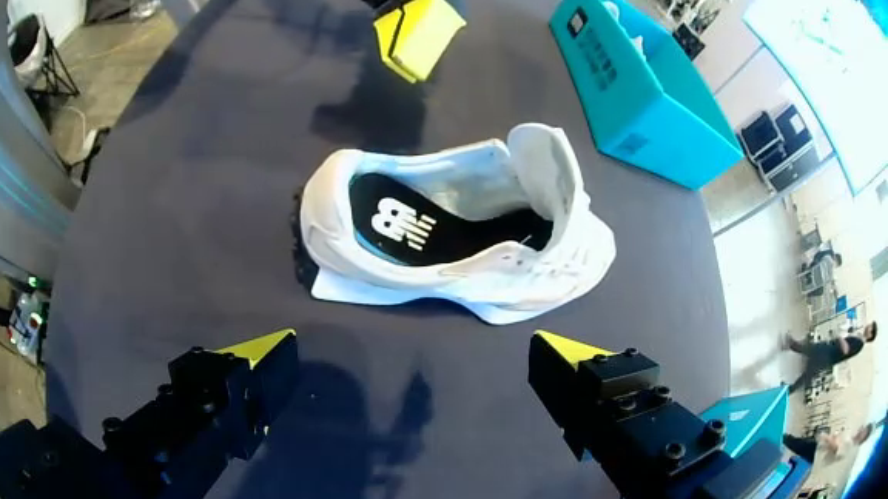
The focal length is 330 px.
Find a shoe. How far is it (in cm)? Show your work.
Position in the image: (484, 225)
Opposite edges: (445, 151), (466, 305)
Size in pixels = √((466 − 445)² + (305 − 151)²) = 155 px
True size ≈ 10.6 cm
Distance = focal length × true size ÷ size in pixels = 330 × 10.6 ÷ 155 = 22.6 cm
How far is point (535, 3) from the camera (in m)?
0.603
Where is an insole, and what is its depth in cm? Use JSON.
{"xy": [403, 225], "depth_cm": 21.4}
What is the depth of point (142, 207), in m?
0.232
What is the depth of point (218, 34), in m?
0.342
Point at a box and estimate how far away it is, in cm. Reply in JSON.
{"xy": [657, 117], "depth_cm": 32.6}
